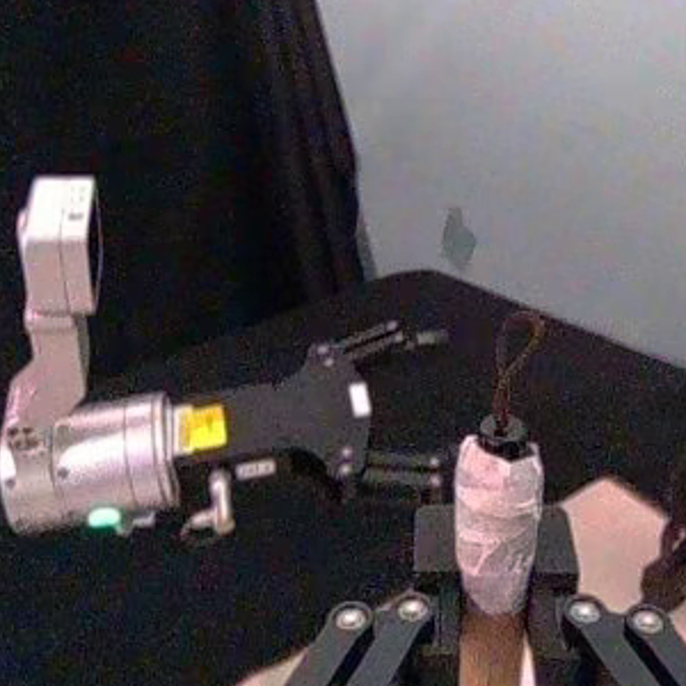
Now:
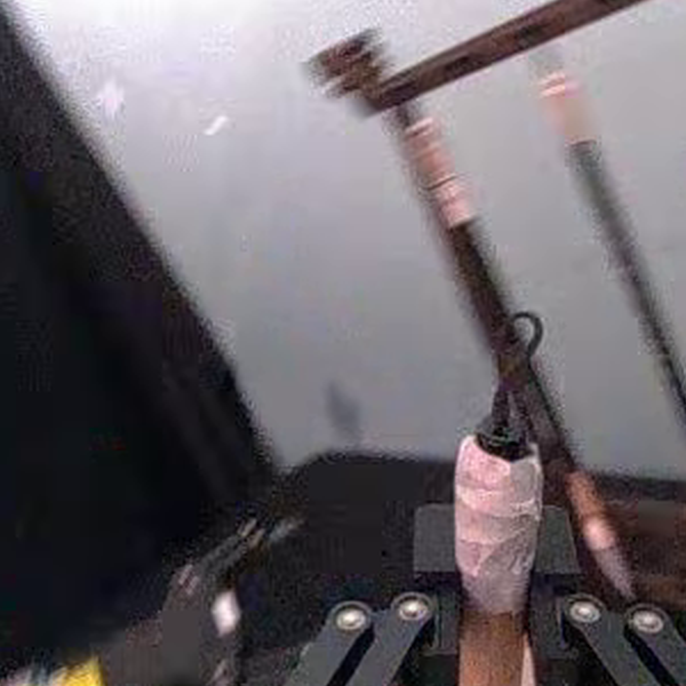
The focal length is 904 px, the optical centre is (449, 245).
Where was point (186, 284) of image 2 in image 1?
[336, 65]
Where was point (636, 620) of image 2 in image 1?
on the gripper
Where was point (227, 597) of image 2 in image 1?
[359, 385]
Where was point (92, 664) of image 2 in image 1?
[218, 408]
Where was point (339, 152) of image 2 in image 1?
out of view
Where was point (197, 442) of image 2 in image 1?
[302, 222]
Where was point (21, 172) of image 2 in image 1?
out of view
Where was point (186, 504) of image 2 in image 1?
[273, 276]
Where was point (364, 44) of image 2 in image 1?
out of view
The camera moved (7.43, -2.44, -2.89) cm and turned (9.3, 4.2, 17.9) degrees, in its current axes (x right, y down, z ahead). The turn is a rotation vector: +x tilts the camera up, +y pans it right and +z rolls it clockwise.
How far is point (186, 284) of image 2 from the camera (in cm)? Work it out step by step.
Match in image 1: (336, 65)
Lens distortion: small
Without the rotation = (336, 65) rotated by (-9.3, -4.2, -17.9) degrees = (244, 264)
Disparity in x = 244 - 186 = 58 px
Pixels from centre = 244 - 449 = -205 px
Depth = (focal length * move right - pixels from centre * move ahead) / disparity = (904 * 7.43 - (-205) * (-2.89)) / 58 = (6716.72 - 592.45) / 58 = 6124.27 / 58 = 105.6 cm
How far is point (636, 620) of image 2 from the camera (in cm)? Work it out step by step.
Match in image 1: it moves with the camera, so can't triangulate
Estimated depth ~ 13.1 cm
